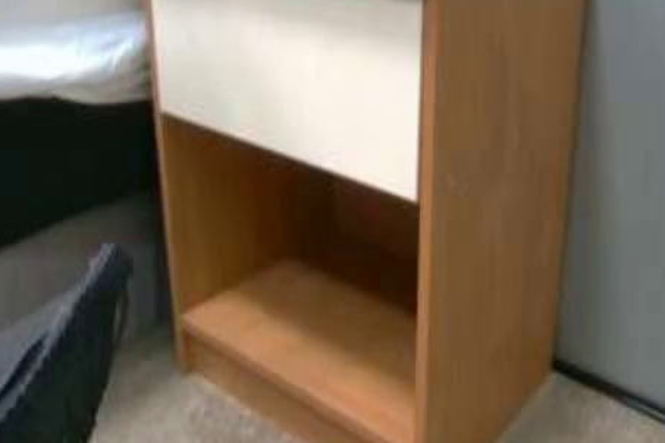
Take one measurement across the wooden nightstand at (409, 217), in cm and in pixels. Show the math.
Physical size ≈ 47.5 cm
Edge pixels: (166, 217), (564, 217)
Size in pixels = 564 - 166 = 398 px
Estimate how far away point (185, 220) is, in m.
0.889
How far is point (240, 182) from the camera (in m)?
0.944
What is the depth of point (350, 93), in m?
0.625
